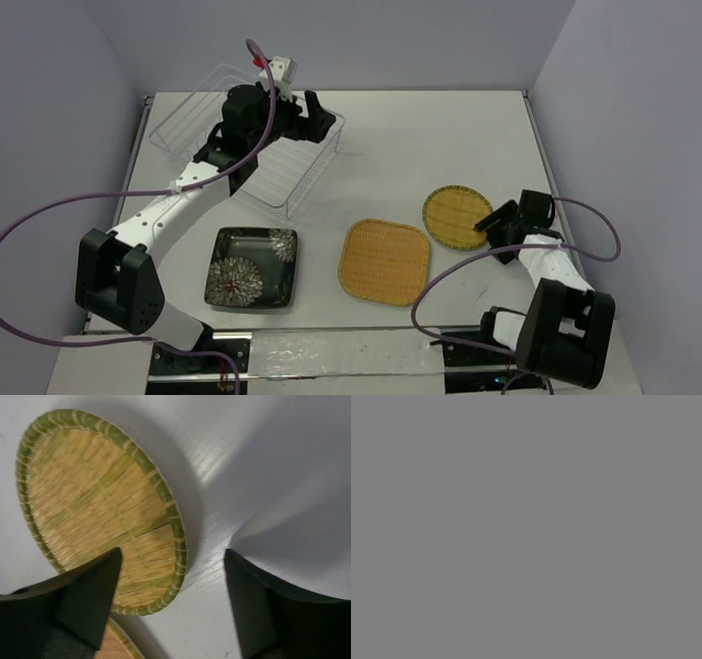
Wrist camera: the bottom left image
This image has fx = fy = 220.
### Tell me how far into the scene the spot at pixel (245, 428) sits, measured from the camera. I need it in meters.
0.115 m from the camera.

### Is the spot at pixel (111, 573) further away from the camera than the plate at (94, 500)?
no

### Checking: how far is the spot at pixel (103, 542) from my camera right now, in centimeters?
That's 19.0 cm.

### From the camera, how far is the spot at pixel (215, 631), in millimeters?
About 190 mm.

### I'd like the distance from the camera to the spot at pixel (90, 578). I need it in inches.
I'd estimate 3.9 in.

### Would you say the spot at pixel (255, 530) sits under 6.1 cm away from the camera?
no

